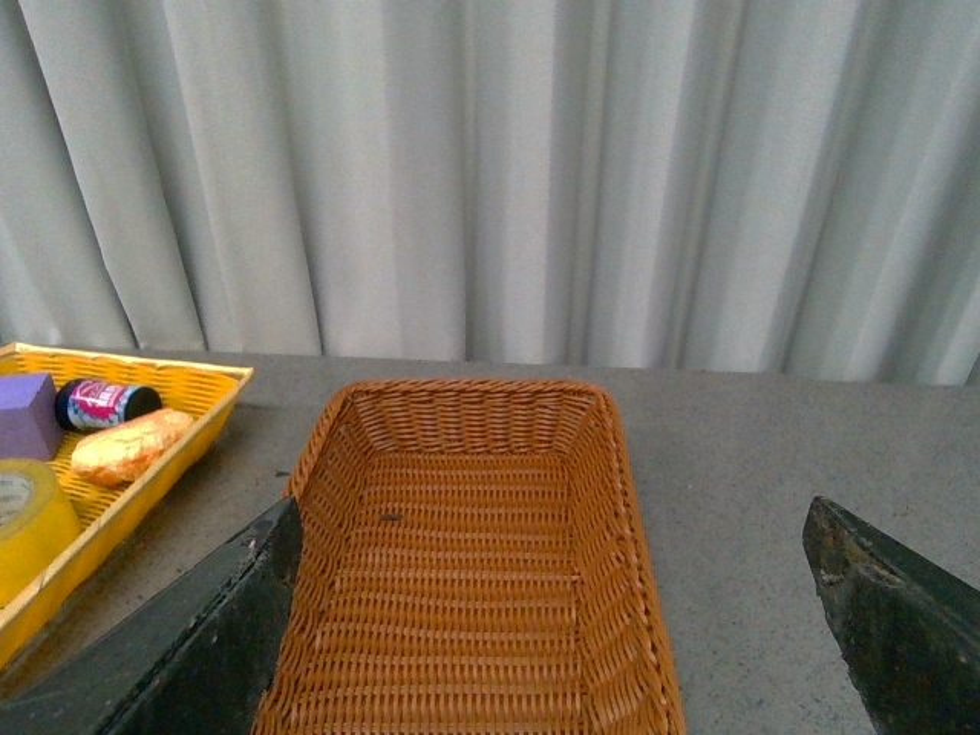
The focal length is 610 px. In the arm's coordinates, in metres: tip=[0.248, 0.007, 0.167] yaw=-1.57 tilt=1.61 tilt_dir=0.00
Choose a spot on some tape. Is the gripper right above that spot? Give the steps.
Tape: pixel (39, 521)
Going straight down, the gripper lands: below the picture
Gap right in the picture ≈ -0.304 m
Gap up in the picture ≈ 0.220 m
Picture right, in the arm's axes = (cos(yaw), sin(yaw)) = (cos(-1.57), sin(-1.57)) = (0.001, -1.000)
Picture up, in the arm's axes = (-sin(yaw), cos(yaw)) = (1.000, 0.001)
Move = gap right × picture right + gap up × picture up = -0.304 × (0.001, -1.000) + 0.220 × (1.000, 0.001) = (0.220, 0.304) m
New position = tip + move = (0.248, 0.007) + (0.220, 0.304) = (0.468, 0.311) m
Distance to move = √(0.220² + 0.304²) = 0.375 m
Lined up (within 0.02 m)? 0.375 ≥ 0.02, so no
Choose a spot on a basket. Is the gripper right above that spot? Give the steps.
Basket: pixel (475, 596)
Going straight down, the gripper lands: below the picture
Gap right in the picture ≈ -0.026 m
Gap up in the picture ≈ 0.213 m
Picture right, in the arm's axes = (cos(yaw), sin(yaw)) = (cos(-1.57), sin(-1.57)) = (0.001, -1.000)
Picture up, in the arm's axes = (-sin(yaw), cos(yaw)) = (1.000, 0.001)
Move = gap right × picture right + gap up × picture up = -0.026 × (0.001, -1.000) + 0.213 × (1.000, 0.001) = (0.213, 0.026) m
New position = tip + move = (0.248, 0.007) + (0.213, 0.026) = (0.461, 0.033) m
Distance to move = √(0.213² + 0.026²) = 0.215 m
Lined up (within 0.02 m)? 0.215 ≥ 0.02, so no
